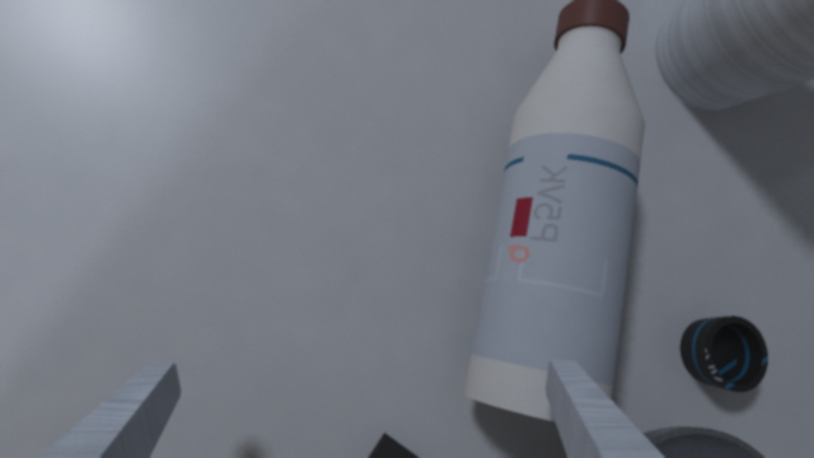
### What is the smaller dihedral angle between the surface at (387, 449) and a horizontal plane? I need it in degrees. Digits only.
1

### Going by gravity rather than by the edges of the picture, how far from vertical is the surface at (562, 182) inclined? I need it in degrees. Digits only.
59

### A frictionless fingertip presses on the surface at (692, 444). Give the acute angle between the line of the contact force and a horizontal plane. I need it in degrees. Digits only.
27

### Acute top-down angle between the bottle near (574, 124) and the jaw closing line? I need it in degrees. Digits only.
77

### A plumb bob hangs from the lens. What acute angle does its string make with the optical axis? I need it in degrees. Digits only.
16

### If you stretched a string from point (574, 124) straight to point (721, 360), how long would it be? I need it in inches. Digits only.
5.5

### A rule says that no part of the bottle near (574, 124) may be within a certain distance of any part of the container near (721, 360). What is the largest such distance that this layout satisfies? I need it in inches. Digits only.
2.2

